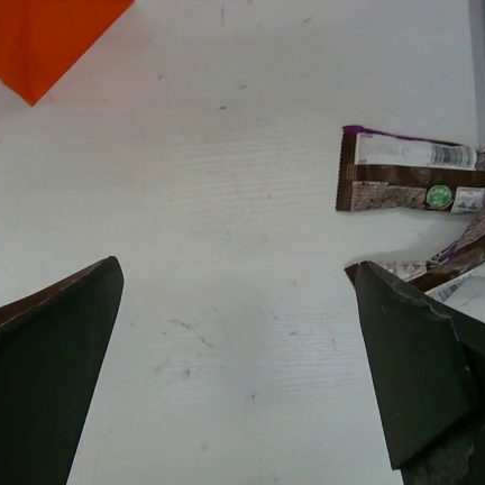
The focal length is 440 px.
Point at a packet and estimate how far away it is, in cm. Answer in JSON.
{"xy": [389, 171], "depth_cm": 31.0}
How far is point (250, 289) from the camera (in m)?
0.32
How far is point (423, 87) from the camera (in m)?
0.33
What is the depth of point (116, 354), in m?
0.32
